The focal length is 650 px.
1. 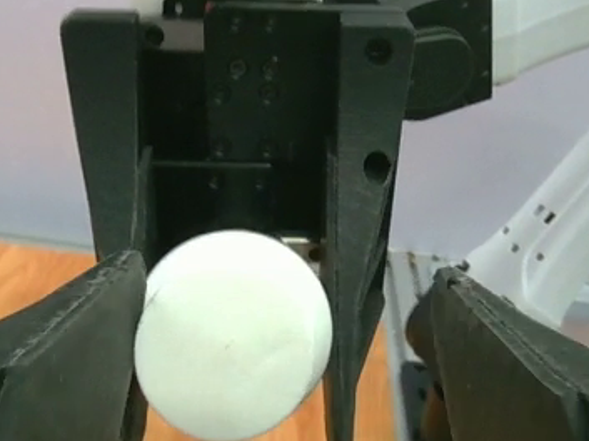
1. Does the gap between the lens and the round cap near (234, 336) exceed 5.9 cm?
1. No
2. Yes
2.
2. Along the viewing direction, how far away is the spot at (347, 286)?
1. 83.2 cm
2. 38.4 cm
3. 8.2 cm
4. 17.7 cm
4.
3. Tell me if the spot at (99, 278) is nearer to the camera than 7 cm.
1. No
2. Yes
1.
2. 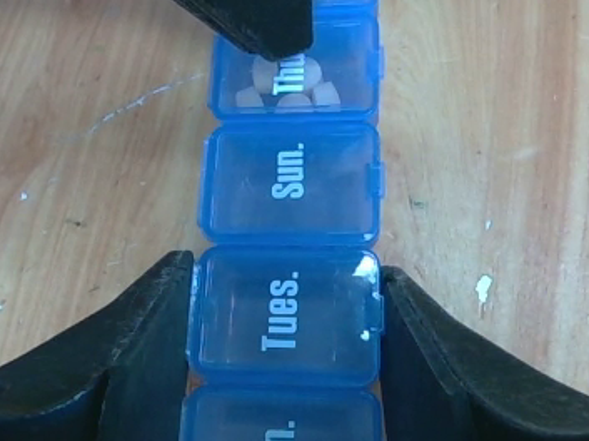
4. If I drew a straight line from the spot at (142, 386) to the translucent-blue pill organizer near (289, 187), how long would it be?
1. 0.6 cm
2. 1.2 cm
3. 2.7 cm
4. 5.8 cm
4.
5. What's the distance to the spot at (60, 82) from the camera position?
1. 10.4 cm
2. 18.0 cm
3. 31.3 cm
2.
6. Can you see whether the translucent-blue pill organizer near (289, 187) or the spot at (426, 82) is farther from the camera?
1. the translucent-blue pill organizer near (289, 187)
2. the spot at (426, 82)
2.
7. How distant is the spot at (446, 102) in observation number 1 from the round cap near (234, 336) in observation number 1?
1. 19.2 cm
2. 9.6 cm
1.
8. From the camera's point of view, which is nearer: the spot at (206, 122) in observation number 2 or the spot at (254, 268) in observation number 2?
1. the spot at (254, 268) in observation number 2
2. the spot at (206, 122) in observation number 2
1.
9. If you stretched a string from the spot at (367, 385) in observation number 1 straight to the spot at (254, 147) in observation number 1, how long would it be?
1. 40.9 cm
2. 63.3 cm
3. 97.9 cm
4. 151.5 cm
1.
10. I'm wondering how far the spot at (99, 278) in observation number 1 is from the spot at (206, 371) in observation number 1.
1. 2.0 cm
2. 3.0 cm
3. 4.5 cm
2.
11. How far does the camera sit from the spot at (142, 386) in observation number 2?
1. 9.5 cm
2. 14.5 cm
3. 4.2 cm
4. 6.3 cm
1.
